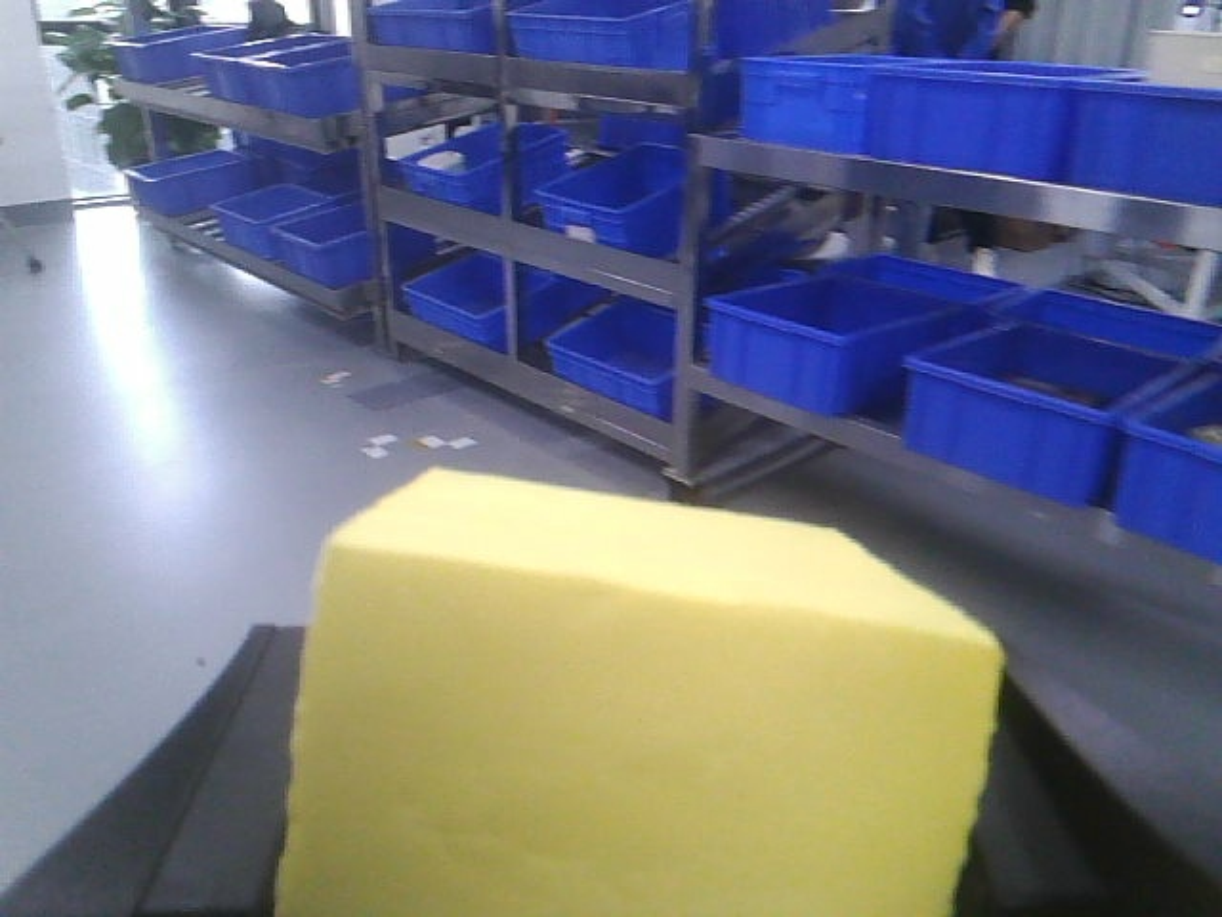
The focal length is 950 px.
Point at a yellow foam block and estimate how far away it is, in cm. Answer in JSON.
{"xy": [631, 669], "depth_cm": 8.0}
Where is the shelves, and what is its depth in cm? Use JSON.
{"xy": [955, 190], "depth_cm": 159.1}
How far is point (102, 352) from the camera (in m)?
3.166
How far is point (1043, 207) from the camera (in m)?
1.485
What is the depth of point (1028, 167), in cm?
153.4
